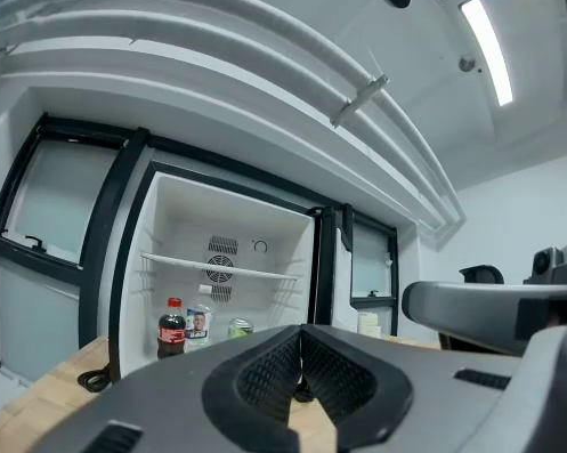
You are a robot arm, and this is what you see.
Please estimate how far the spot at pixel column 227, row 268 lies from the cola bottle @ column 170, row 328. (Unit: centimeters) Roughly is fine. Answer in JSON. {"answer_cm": 18}
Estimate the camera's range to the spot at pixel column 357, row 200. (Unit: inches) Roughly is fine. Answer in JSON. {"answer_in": 56}
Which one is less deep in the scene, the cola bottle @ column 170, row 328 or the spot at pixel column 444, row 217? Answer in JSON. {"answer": "cola bottle @ column 170, row 328"}
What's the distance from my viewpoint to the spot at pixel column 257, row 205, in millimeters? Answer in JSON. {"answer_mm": 389}
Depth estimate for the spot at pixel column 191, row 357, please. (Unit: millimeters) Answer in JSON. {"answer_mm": 65}
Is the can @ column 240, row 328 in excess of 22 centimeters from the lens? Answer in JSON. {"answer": true}
